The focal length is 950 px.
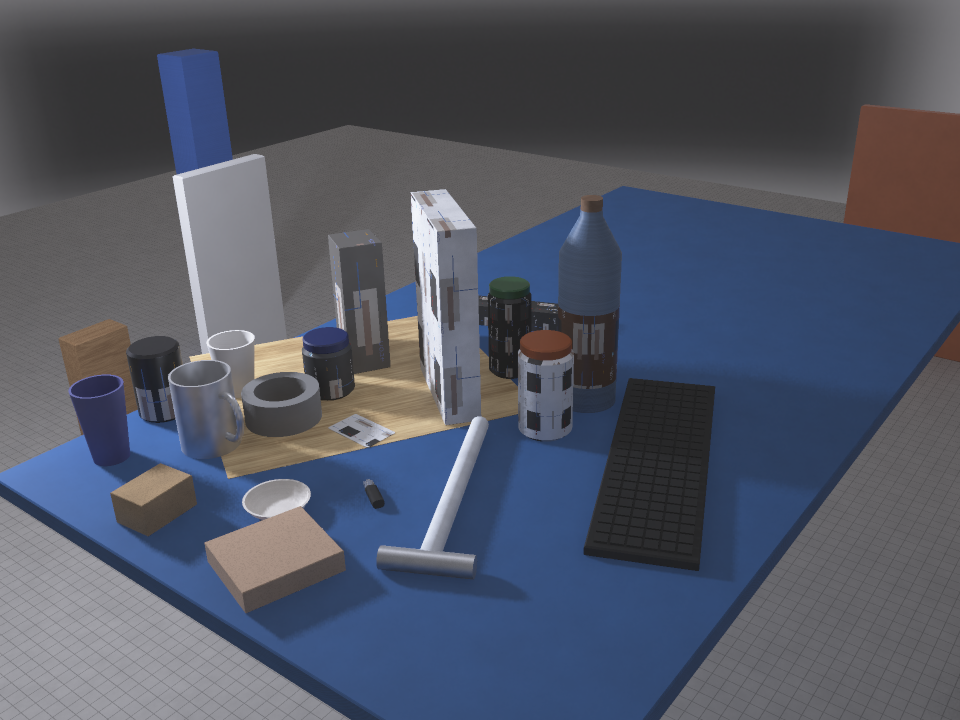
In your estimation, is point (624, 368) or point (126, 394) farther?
point (126, 394)

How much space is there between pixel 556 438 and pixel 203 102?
2.569 meters

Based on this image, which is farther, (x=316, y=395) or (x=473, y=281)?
(x=316, y=395)

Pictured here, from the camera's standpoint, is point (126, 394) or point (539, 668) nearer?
point (539, 668)

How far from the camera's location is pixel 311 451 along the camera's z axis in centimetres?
131.5

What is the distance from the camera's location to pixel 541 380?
4.195 ft

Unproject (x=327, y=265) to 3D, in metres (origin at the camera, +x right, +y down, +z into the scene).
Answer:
(-0.745, -0.462, 4.658)

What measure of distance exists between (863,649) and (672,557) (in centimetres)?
142.8

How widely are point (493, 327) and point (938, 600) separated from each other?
1.590m

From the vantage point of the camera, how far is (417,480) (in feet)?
4.086

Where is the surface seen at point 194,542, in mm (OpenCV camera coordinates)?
(-340, 217, 1136)

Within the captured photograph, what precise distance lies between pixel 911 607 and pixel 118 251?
4062 millimetres

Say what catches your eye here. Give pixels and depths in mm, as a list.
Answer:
- bottle (591, 306): 1322 mm

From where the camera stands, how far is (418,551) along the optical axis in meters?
1.068

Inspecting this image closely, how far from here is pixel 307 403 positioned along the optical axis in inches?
53.29

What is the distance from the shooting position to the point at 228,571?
3.412 ft

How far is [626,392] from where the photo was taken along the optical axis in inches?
55.97

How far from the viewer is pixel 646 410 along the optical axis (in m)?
1.365
